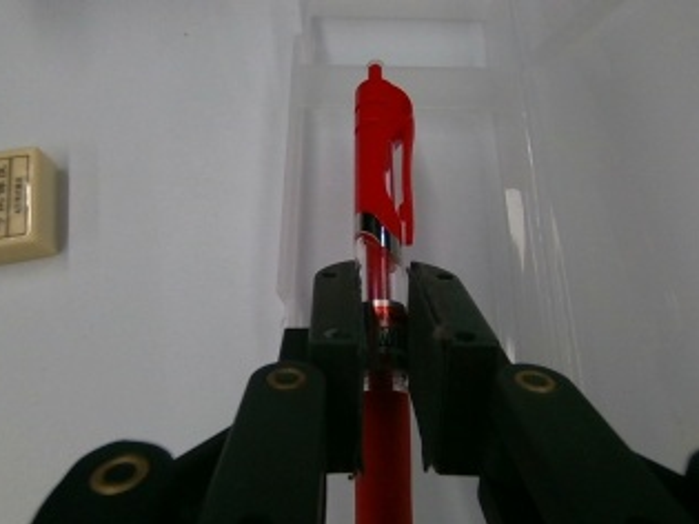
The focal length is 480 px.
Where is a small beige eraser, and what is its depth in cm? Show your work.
Location: (9, 183)
Edge pixels: (5, 152), (9, 261)
Size in the image = sqrt((9 - 5)^2 + (261 - 152)^2) = 109 px
Real size: about 3.4 cm
Distance = focal length * real size / size in the image = 480 * 3.4 / 109 = 15.0 cm
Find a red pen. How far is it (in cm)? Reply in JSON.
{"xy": [382, 103], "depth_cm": 11.4}
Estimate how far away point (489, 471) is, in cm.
7.0
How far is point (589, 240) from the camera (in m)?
0.152
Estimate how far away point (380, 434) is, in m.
0.088
